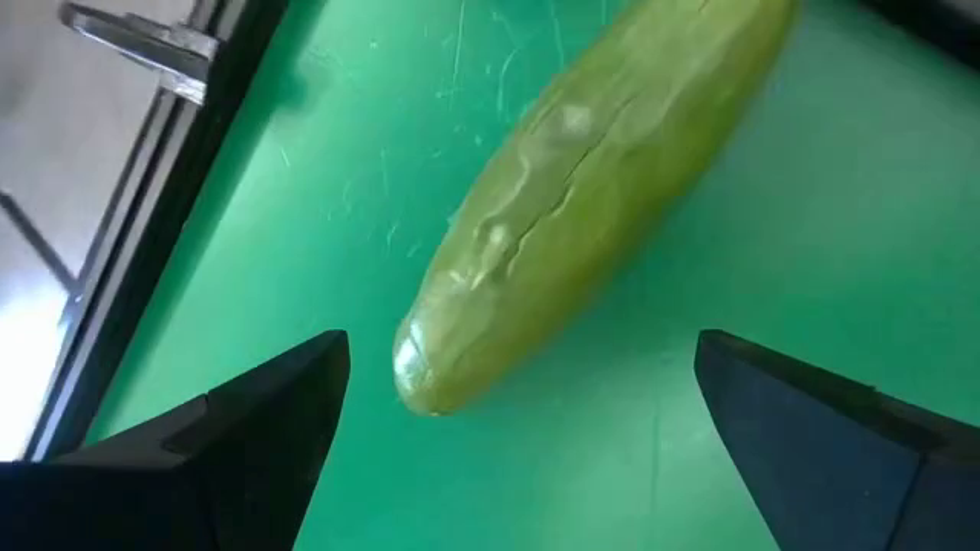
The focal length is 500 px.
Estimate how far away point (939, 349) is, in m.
0.13
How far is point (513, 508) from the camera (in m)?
0.18
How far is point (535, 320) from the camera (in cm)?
13.1
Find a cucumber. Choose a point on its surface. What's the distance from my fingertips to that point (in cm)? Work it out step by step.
Where the fingertips would meet: pixel (539, 360), depth ≈ 10.9 cm
Cucumber: pixel (590, 193), depth ≈ 12.0 cm
Ahead = object depth - fingertip depth = 12.0 - 10.9 = 1.1 cm
Right of the fingertips ≈ 1.3 cm
Down from the fingertips ≈ -3.8 cm
Distance = √(ahead² + right² + down²) = √(1.1² + 1.3² + (-3.8)²) = 4.2 cm
